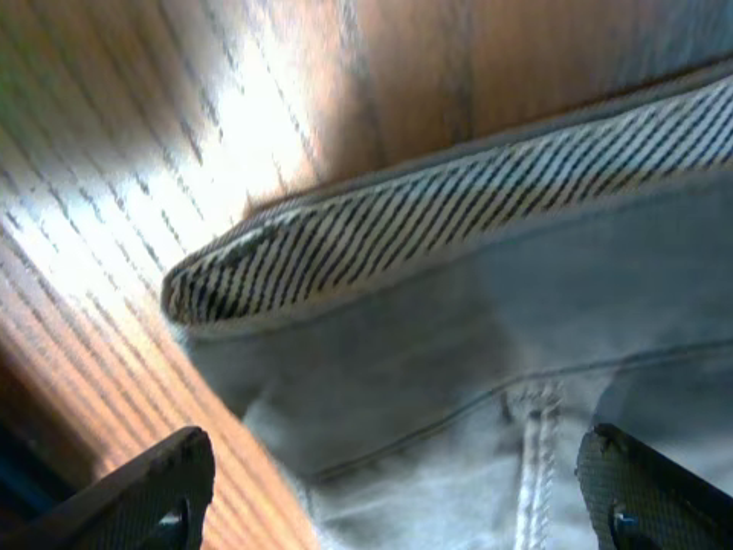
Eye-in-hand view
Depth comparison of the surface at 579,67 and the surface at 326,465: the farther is the surface at 326,465.
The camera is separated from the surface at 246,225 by 9.1 cm.
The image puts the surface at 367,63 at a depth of 7.6 cm.
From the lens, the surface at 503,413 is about 9.6 cm away.
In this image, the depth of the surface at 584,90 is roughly 7.5 cm.
